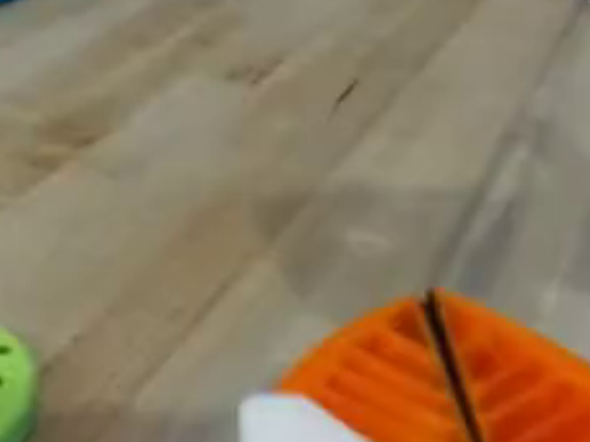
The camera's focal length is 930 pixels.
closest to cam between point x=151, y=250 and point x=143, y=97? Return JSON.
=> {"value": "point x=151, y=250"}
closest to cam between point x=273, y=26 and point x=370, y=229? Return JSON.
=> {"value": "point x=370, y=229"}
closest to cam between point x=268, y=262 and point x=141, y=433? Return JSON.
=> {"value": "point x=141, y=433"}
camera to point x=1, y=316 distance pls
(in cm) Return JSON.
=> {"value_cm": 42.1}
